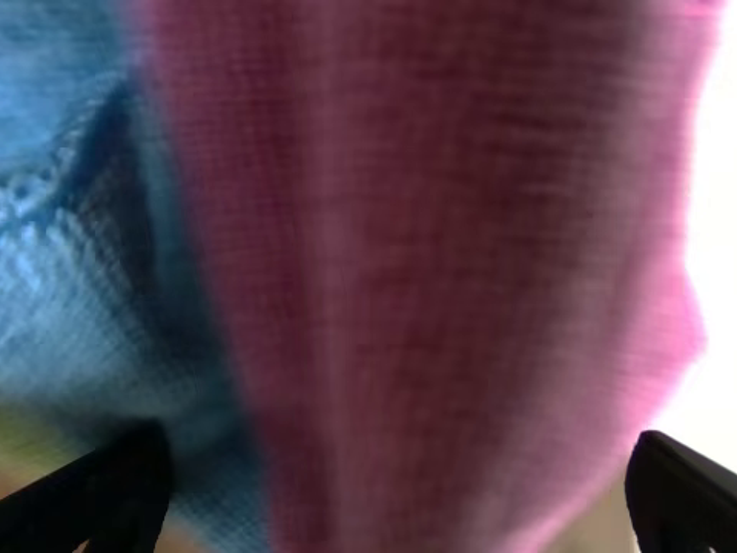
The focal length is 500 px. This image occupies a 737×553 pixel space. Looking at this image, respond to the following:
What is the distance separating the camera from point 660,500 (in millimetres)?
81

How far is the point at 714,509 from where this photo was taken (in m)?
0.07

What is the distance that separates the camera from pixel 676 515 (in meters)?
0.08

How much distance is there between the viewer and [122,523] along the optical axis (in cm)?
8.4
